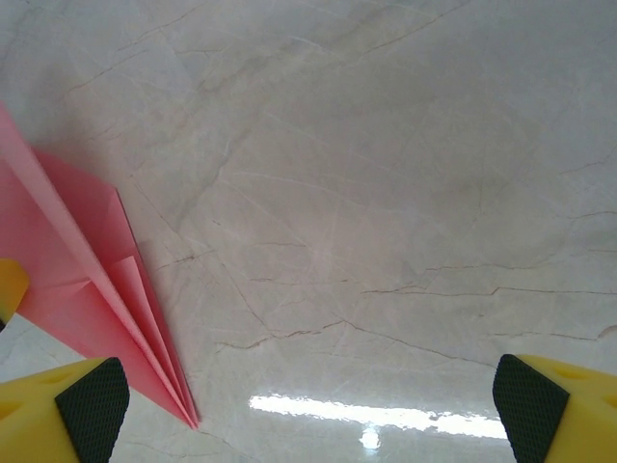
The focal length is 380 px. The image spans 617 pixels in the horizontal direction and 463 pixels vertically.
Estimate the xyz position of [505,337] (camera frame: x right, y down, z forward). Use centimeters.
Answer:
(7.4, 3.8, 13.9)

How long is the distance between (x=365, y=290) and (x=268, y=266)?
1.82 inches

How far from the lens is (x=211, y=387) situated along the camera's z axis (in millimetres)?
192

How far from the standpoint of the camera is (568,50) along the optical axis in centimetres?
12.6

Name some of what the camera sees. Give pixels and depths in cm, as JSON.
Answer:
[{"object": "plane", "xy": [87, 289], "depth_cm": 22.3}]

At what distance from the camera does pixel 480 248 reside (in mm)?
140

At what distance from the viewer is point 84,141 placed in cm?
21.7

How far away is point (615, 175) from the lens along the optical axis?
0.12 m

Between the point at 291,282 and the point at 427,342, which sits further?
the point at 291,282

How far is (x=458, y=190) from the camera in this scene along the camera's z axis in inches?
5.59

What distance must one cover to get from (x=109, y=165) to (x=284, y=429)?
167 millimetres

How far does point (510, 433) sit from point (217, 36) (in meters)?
0.19

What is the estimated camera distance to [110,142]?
0.684ft

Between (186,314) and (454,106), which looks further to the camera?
(186,314)

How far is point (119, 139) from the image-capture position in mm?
206

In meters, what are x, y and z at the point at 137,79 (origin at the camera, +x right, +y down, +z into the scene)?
(-0.088, -0.081, 0.198)

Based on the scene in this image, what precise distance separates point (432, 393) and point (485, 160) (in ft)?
0.30

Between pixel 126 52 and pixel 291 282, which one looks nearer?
pixel 291 282
